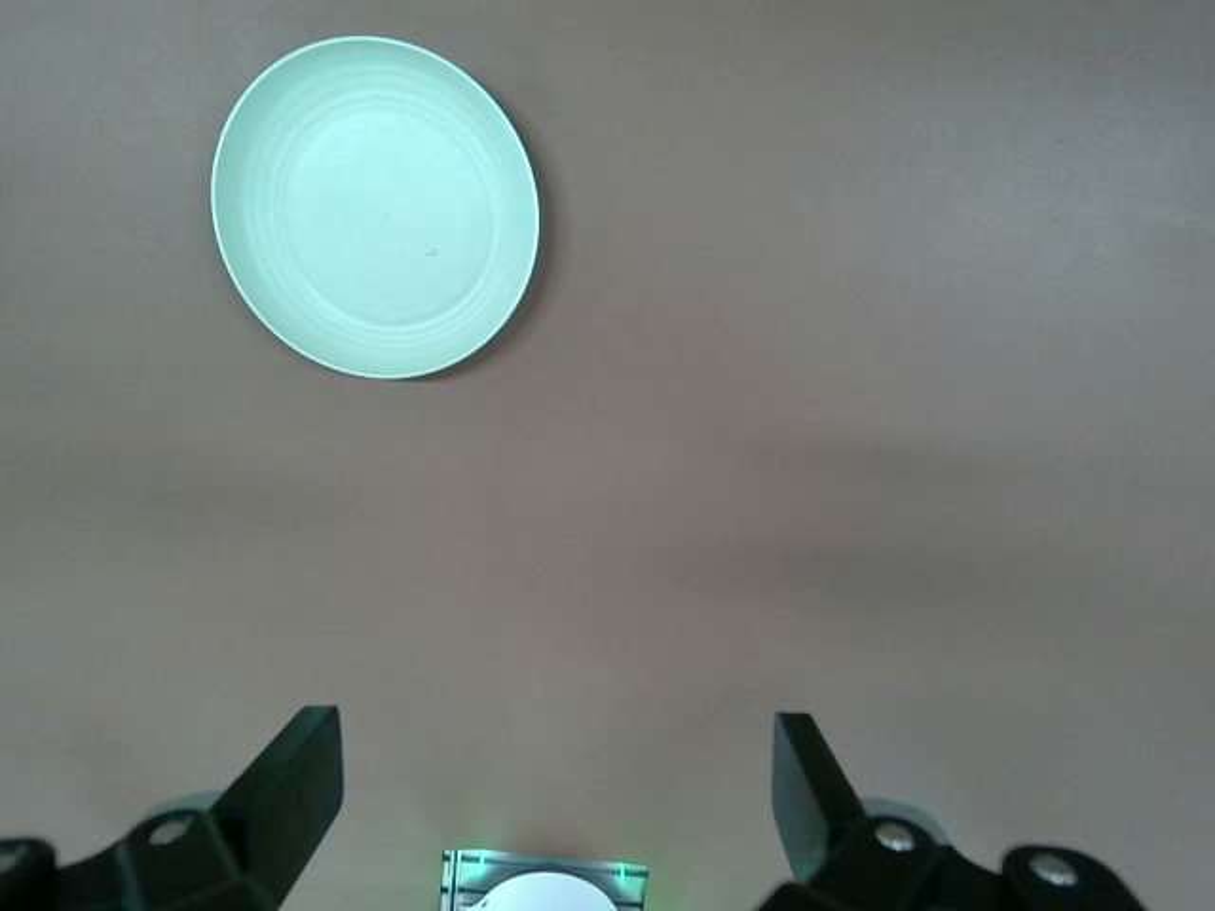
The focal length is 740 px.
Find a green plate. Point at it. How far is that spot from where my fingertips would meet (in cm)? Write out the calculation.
Where the fingertips would meet: at (564, 725), depth ≈ 16.4 cm
Green plate: at (376, 204), depth ≈ 52.5 cm
Forward = object depth - fingertip depth = 52.5 - 16.4 = 36.1 cm
Right of the fingertips ≈ -15.8 cm
Down from the fingertips ≈ -24.2 cm
Distance = sqrt(forward^2 + right^2 + down^2) = sqrt(36.1^2 + (-15.8)^2 + (-24.2)^2) = 46.2 cm
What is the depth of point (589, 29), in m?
0.499
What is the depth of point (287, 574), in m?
0.600
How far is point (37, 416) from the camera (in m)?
0.566
